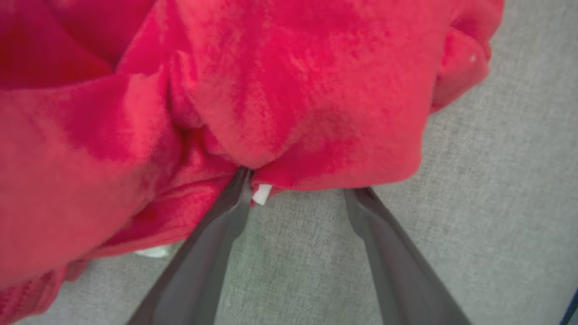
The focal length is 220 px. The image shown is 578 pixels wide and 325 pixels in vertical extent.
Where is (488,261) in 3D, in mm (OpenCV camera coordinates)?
(95, 50, 100)

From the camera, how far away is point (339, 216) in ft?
0.319

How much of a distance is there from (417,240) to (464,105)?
0.203 ft

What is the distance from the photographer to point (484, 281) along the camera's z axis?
102 millimetres

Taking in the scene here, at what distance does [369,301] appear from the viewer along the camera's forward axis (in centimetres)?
10.3

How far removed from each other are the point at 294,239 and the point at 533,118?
4.62 inches

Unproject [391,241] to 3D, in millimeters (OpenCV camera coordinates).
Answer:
(30, 25, 64)

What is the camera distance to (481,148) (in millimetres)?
93

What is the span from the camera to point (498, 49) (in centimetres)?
8.7

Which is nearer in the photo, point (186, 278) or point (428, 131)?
point (186, 278)

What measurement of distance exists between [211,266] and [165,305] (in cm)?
1.4

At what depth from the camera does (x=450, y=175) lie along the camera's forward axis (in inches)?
3.71

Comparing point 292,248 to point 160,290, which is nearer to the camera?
point 160,290

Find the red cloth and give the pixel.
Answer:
[271, 90]

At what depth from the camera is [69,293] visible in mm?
111

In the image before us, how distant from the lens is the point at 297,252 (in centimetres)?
10.0

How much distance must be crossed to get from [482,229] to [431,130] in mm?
53

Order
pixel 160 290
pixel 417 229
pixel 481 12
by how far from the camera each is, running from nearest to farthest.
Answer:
pixel 160 290 < pixel 481 12 < pixel 417 229
